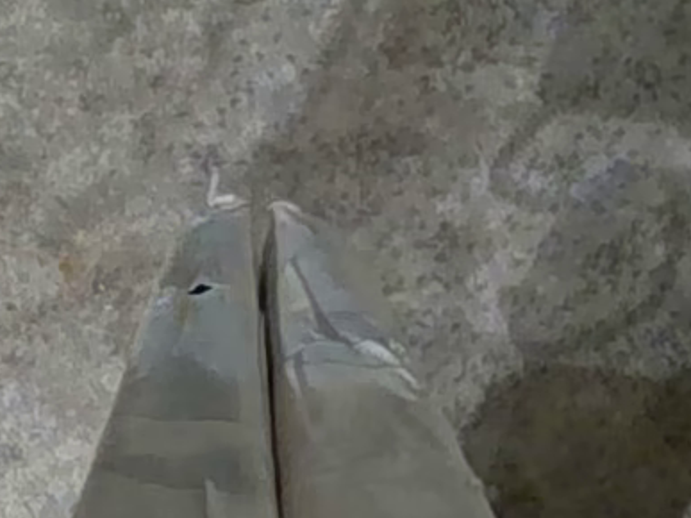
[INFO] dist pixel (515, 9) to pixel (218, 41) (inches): 4.7
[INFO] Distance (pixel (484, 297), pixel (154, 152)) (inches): 6.1
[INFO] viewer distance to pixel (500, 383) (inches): 20.4
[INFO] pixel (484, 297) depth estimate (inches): 20.1
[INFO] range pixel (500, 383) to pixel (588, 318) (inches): 1.8
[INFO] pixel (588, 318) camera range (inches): 20.4
